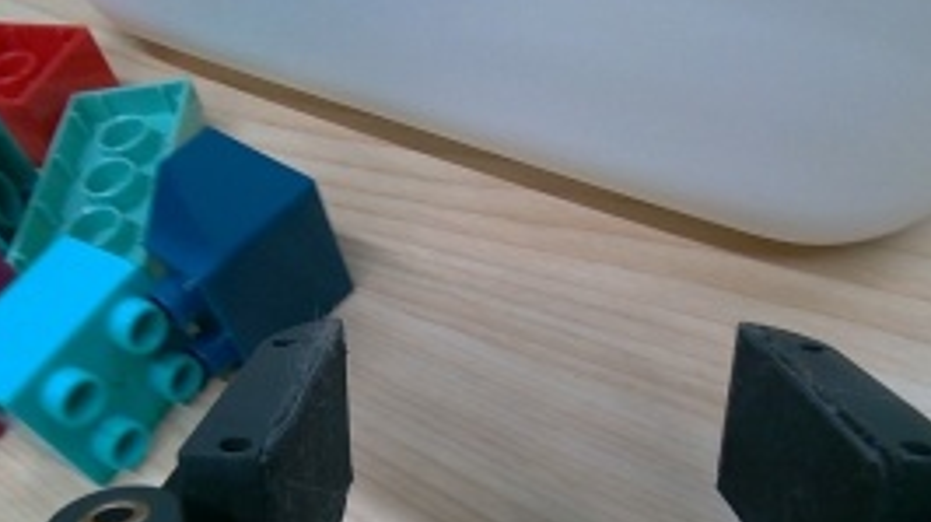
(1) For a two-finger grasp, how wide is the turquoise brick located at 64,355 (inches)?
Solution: 1.3 in
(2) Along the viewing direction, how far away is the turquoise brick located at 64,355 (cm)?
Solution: 12.4 cm
